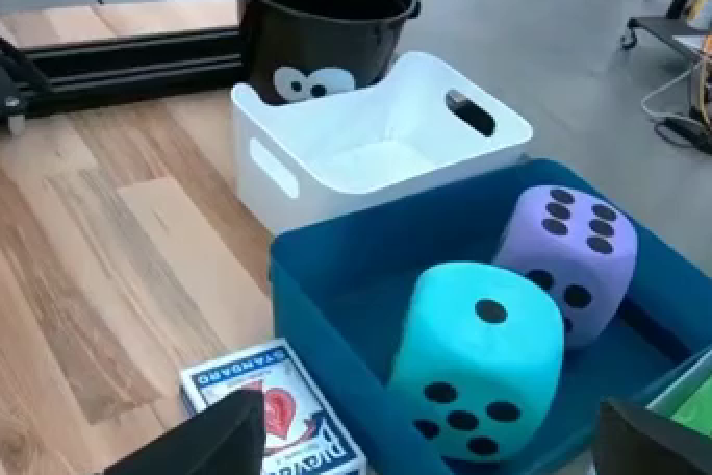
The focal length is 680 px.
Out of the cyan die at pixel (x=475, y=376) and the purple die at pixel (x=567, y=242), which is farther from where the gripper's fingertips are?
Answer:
purple die
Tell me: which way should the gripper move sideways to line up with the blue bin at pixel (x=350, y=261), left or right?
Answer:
left
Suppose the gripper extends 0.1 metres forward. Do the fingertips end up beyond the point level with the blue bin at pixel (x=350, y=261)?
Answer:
no
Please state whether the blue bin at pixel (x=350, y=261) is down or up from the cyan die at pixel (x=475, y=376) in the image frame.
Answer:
up
